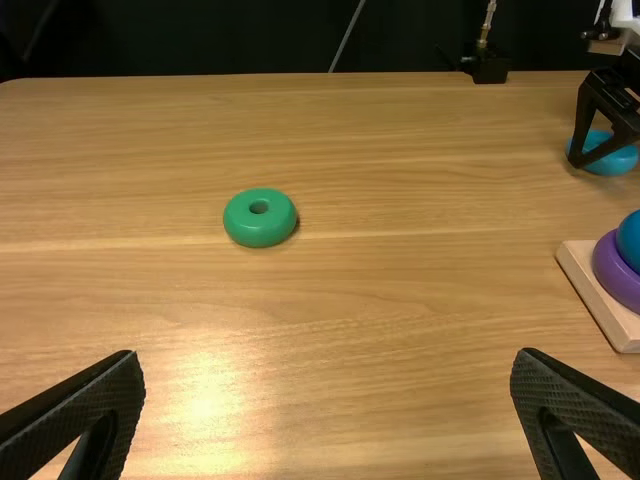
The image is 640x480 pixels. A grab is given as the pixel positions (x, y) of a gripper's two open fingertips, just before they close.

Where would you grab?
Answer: [[211, 229], [309, 217]]

